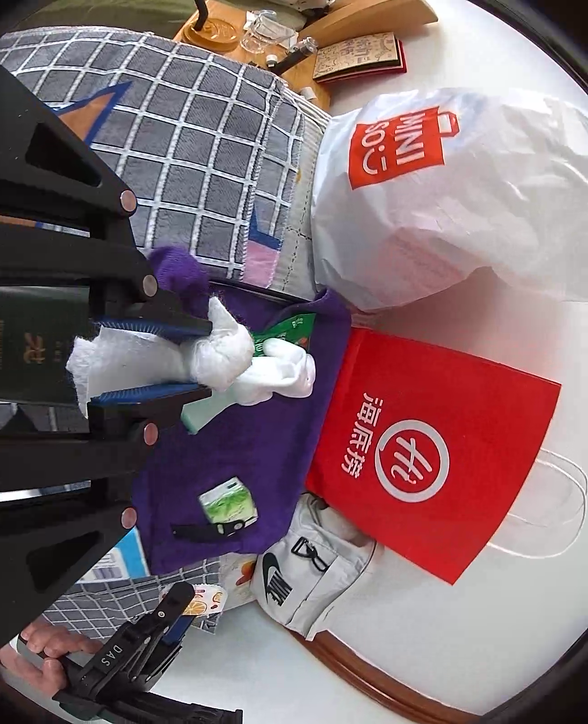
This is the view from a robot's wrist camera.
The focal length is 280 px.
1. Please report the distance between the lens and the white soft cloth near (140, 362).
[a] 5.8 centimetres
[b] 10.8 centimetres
[b] 10.8 centimetres
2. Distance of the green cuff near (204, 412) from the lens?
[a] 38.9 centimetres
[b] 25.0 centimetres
[b] 25.0 centimetres
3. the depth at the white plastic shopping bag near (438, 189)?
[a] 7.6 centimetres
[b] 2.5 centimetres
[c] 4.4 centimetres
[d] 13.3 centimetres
[d] 13.3 centimetres
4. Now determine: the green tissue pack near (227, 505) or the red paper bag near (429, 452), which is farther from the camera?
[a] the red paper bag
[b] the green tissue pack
[b] the green tissue pack
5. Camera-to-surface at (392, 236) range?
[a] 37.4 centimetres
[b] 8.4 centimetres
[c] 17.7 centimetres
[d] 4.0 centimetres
[c] 17.7 centimetres
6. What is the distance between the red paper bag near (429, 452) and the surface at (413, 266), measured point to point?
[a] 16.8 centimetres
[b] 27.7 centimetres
[a] 16.8 centimetres
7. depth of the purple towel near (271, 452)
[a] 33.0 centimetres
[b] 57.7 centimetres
[a] 33.0 centimetres
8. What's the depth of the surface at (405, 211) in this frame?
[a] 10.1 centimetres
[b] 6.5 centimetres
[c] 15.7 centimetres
[c] 15.7 centimetres
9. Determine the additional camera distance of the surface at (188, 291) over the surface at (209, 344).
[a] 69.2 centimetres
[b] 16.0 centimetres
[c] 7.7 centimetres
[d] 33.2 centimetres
[c] 7.7 centimetres
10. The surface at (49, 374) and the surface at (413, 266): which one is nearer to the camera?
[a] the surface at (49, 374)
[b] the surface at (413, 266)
[a] the surface at (49, 374)
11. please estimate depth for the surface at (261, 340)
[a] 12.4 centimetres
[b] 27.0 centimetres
[b] 27.0 centimetres
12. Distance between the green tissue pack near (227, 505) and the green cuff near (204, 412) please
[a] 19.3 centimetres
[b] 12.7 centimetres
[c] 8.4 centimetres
[b] 12.7 centimetres
